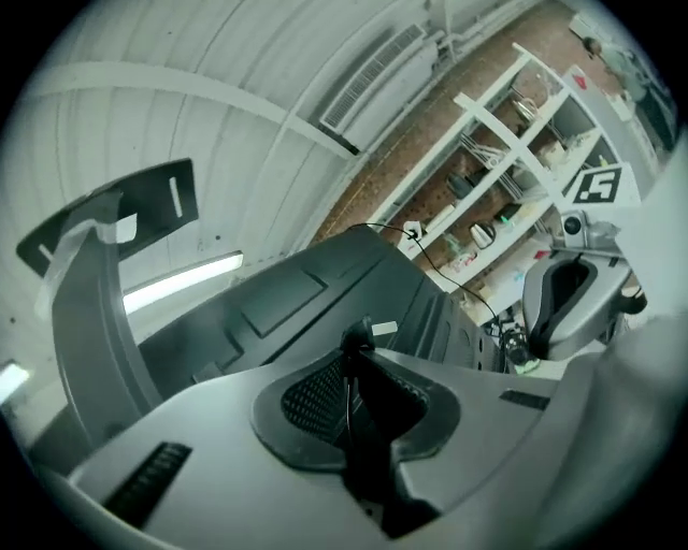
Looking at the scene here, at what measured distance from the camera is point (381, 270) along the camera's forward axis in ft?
1.17

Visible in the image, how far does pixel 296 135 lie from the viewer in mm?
1170

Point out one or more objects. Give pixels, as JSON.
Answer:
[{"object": "thin black cable", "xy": [348, 402]}, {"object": "bracket", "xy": [119, 226]}]

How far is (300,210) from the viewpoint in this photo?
7.151 feet

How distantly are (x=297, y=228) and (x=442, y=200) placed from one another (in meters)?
2.07

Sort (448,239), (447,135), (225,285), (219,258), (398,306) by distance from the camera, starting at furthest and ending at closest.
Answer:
(225,285) → (448,239) → (219,258) → (447,135) → (398,306)

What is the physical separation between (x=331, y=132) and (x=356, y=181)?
2.338 feet

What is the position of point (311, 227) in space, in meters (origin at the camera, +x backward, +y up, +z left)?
(-2.370, 0.663, 0.523)

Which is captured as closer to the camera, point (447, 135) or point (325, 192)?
point (447, 135)

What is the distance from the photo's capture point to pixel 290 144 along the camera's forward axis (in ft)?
4.01

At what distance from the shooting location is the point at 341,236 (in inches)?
16.18

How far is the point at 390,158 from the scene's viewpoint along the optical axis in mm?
1625

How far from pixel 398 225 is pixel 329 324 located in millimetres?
1814

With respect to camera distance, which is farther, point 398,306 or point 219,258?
point 219,258

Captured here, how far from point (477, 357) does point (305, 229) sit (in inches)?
98.59

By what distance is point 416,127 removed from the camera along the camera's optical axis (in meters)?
1.37

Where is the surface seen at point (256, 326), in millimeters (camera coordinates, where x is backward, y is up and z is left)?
(-189, -71, 116)

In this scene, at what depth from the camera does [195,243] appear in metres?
1.27
